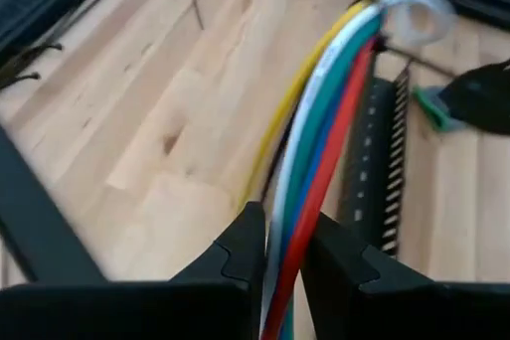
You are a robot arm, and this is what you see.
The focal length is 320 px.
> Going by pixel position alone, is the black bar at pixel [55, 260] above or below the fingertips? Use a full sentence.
In the shot, the black bar at pixel [55, 260] is below the fingertips.
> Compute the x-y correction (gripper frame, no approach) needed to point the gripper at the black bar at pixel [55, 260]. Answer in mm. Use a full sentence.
The gripper should go 192 millimetres to the left and 126 millimetres down.
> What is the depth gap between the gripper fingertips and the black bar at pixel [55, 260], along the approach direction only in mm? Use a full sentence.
Projected onto the approach axis, the distance from the fingertips to the black bar at pixel [55, 260] comes to 144 millimetres.
